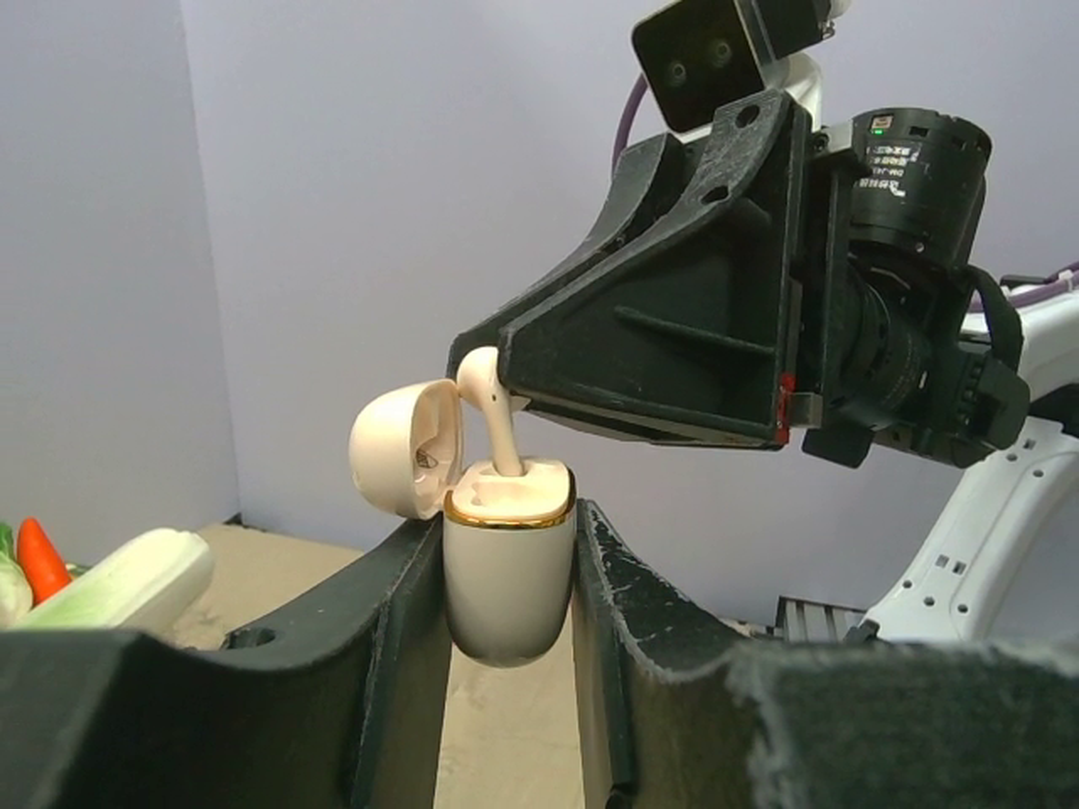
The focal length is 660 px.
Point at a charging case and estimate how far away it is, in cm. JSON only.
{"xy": [508, 526], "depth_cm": 10.3}
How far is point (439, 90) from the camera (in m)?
0.689
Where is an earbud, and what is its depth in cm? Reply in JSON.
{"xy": [481, 388], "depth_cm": 14.1}
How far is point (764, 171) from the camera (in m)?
0.182
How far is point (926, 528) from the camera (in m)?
0.668
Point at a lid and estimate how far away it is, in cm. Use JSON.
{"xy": [407, 442], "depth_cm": 10.2}
